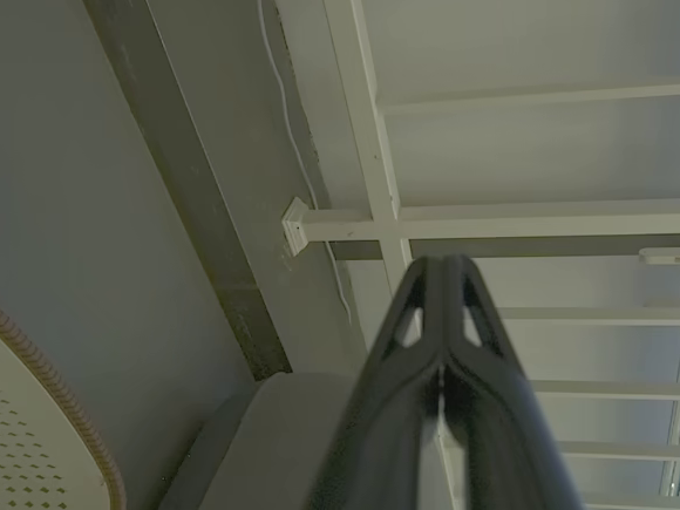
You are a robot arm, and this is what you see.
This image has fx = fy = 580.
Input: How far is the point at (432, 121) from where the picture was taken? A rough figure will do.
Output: 1.03 metres
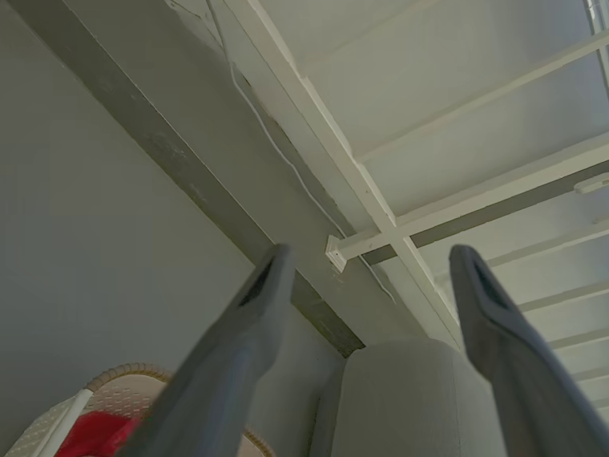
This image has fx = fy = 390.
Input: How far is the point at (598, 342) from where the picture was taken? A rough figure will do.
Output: 1.01 metres
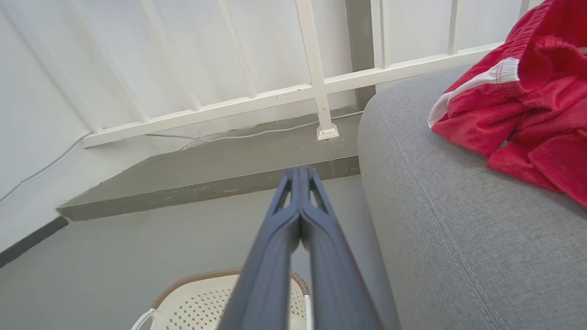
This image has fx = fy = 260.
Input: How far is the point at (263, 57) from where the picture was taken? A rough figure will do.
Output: 0.95 metres
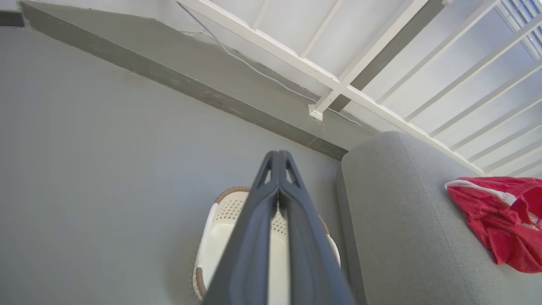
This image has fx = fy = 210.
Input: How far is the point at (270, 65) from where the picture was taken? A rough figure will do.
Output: 1.00 metres
